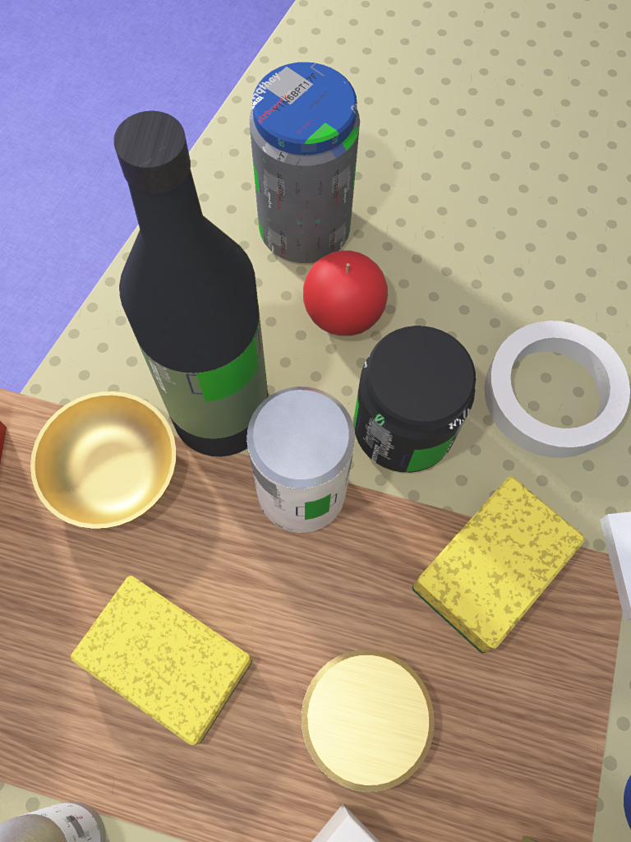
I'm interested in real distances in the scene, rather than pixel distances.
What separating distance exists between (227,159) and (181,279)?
0.347 m

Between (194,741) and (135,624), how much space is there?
0.275ft

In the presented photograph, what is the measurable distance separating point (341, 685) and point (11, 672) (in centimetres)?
22.7

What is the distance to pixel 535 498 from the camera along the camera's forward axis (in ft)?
1.793

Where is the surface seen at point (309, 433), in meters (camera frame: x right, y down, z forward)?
(-0.004, 0.008, 0.471)

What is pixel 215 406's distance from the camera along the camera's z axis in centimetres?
50.3

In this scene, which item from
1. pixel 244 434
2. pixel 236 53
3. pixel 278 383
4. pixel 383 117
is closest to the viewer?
pixel 244 434

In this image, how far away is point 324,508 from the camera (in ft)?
1.709

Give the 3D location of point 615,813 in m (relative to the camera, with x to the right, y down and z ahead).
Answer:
(0.196, 0.256, 0.508)

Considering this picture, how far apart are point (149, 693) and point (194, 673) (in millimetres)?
31

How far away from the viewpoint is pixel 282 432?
0.471 metres

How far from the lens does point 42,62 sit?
1531 millimetres

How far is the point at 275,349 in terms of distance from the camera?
0.628 meters

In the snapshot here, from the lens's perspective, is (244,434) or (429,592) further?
(244,434)

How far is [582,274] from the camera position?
65.8 cm

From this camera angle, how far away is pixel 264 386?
0.548m

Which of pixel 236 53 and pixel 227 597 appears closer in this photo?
pixel 227 597
